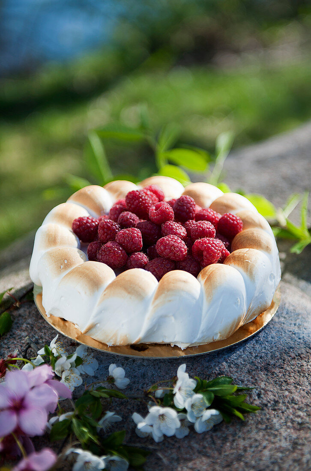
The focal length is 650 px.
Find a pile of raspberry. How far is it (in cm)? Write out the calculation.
Position in the image: (158, 234)
Edges: (73, 231), (240, 231)
Apparent size = 240 − 73 = 167 px
Actual size ≈ 13.4 cm
Depth = focal length × actual size ÷ apparent size = 650 × 13.4 ÷ 167 = 52.2 cm
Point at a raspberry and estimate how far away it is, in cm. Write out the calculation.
Position in the image: (171, 248)
Edges: (156, 243), (186, 253)
Apparent size = √((186 − 156)² + (253 − 243)²) = 32 px
Actual size ≈ 2.4 cm
Depth = focal length × actual size ÷ apparent size = 650 × 2.4 ÷ 32 = 48.8 cm
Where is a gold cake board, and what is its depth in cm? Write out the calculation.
Position in the image: (159, 347)
Edges: (54, 328), (271, 319)
Apparent size = √((271 − 54)² + (328 − 319)²) = 217 px
Actual size ≈ 16.6 cm
Depth = focal length × actual size ÷ apparent size = 650 × 16.6 ÷ 217 = 49.7 cm
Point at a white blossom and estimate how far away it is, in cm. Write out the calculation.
Position in the image: (183, 387)
Edges: (180, 408), (185, 364)
Apparent size = √((185 − 180)² + (408 − 364)²) = 44 px
Actual size ≈ 3.1 cm
Depth = focal length × actual size ÷ apparent size = 650 × 3.1 ÷ 44 = 45.8 cm
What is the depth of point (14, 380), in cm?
43.2
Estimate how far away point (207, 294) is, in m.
0.484
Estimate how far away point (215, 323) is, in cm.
48.5
